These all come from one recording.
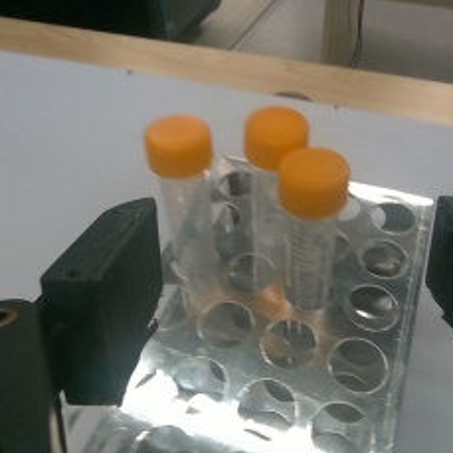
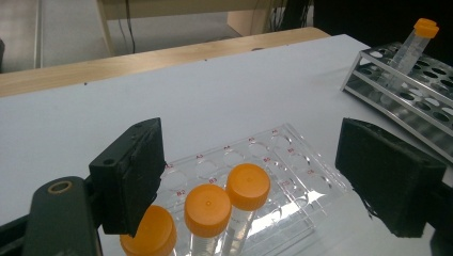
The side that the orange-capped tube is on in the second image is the left.
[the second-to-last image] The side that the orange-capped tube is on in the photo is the right.
